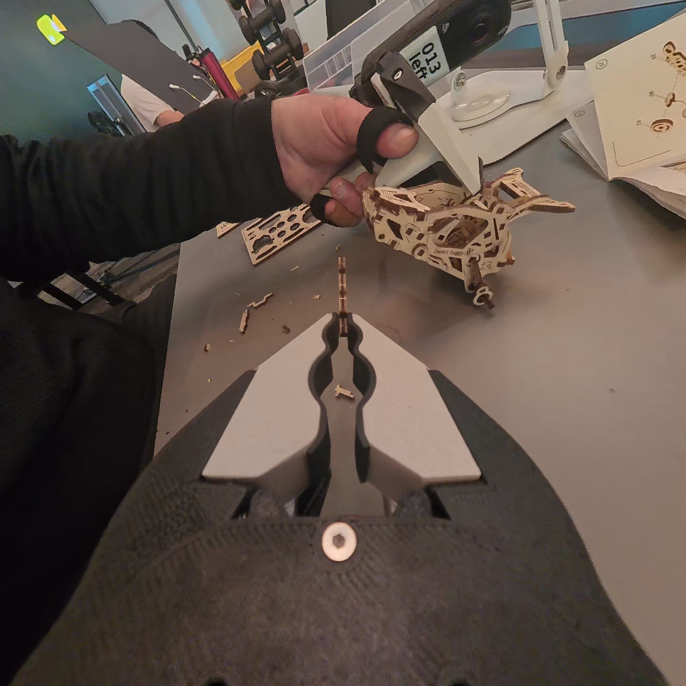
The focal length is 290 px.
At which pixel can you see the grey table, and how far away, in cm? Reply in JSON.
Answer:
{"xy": [556, 389], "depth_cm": 14.9}

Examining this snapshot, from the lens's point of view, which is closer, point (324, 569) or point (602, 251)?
point (324, 569)

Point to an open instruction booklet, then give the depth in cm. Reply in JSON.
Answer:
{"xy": [638, 122], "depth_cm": 20.3}

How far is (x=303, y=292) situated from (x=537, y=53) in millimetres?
466

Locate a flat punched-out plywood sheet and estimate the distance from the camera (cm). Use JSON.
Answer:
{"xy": [274, 234], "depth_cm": 39.0}

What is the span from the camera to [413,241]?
0.546ft

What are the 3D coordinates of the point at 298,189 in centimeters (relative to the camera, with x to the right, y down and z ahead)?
(-4.2, -14.6, 27.3)

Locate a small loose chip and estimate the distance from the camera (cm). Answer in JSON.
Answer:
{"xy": [343, 392], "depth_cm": 19.8}

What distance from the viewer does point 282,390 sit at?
8.7cm

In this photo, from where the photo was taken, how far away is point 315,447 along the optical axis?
70mm

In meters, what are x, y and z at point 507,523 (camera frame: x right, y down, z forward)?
(0.032, 0.035, 0.056)

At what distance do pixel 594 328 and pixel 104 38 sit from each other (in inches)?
50.67

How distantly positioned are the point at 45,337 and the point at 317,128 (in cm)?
28.4

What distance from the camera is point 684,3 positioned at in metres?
0.310

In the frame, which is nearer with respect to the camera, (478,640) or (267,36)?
(478,640)

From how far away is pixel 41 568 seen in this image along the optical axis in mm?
194

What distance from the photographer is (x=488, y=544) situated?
0.162 feet

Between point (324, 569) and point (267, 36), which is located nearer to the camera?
point (324, 569)

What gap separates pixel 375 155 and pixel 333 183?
51 mm

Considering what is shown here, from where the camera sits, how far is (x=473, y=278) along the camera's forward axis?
7.17 inches

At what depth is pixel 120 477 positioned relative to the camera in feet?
0.793
